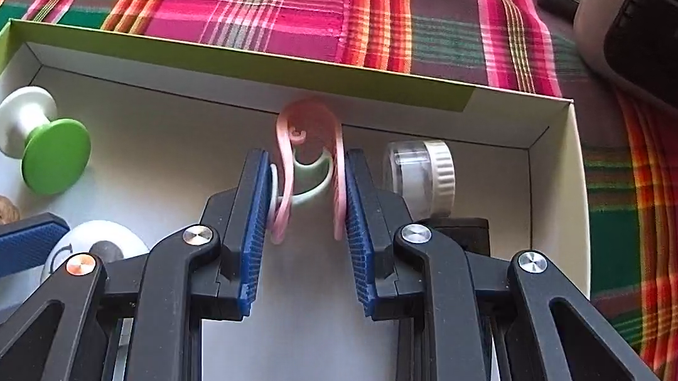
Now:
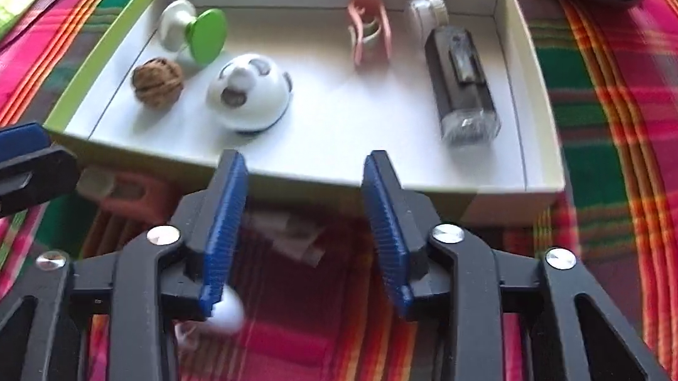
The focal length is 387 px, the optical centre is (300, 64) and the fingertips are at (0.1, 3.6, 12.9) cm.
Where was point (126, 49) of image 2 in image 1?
out of view
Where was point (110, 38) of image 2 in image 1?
out of view
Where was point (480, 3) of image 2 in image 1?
[514, 135]
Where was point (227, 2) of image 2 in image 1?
[109, 75]
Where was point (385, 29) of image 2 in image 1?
[338, 182]
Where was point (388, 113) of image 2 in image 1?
[321, 358]
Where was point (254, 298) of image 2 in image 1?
out of view
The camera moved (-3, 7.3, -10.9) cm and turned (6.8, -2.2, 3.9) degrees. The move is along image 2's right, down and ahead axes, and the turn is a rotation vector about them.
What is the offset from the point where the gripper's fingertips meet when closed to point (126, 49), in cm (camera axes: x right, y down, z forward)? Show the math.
Match in image 1: out of view, so can't triangulate
Depth ~ 23.4 cm
Right of the camera ~ -11.4 cm
Down from the camera ~ -1.0 cm
Offset = (right, down, depth) - fingertips = (-11.4, -1.0, 23.4) - (0.1, 3.6, 12.9) = (-11.5, -4.6, 10.5) cm
If I closed now, would that point be between the fingertips? no
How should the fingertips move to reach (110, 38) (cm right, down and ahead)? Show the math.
Match in image 1: out of view, so can't triangulate
Depth ~ 21.9 cm
Right of the camera ~ -11.8 cm
Down from the camera ~ -1.6 cm
Offset = (right, down, depth) - fingertips = (-11.8, -1.6, 21.9) - (0.1, 3.6, 12.9) = (-11.9, -5.2, 9.0) cm
If I closed now, would that point be between the fingertips? no
